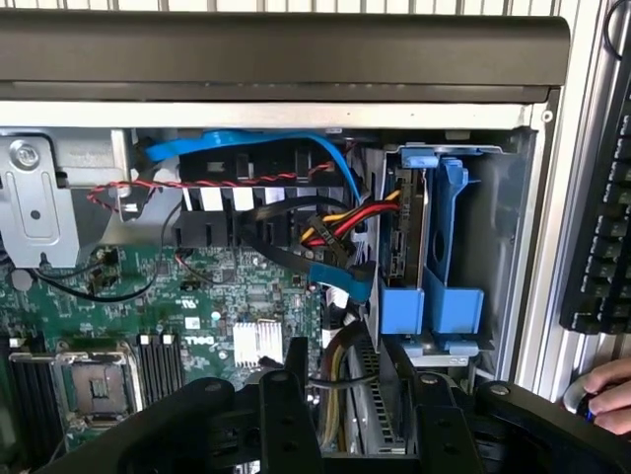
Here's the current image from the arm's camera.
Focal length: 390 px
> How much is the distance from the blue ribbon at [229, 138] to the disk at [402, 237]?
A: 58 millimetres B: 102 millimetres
B
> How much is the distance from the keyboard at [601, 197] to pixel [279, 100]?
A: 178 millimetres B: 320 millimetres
B
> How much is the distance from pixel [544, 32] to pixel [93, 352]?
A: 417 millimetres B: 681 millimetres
A
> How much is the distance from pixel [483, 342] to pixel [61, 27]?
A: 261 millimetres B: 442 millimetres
A
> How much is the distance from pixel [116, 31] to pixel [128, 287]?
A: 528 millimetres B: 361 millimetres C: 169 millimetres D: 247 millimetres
D
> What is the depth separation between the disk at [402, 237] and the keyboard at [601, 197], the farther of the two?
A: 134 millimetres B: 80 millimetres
A
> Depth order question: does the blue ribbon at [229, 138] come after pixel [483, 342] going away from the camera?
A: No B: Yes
A
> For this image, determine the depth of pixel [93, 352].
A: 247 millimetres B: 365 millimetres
B
